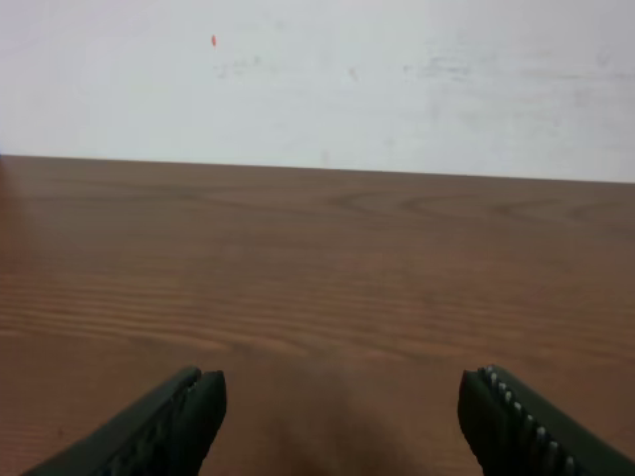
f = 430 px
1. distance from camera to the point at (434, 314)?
Approx. 35.8 cm.
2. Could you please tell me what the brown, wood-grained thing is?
It appears to be a flat wooden surface, such as a tabletop.
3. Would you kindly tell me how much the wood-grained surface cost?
I'm sorry, but I can't tell its price from this photo.
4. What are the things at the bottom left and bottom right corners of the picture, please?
They appear to be the fingers of the robot's or hand-held gripper.
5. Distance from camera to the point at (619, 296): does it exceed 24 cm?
Yep.
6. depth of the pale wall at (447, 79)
Approx. 53.7 cm.
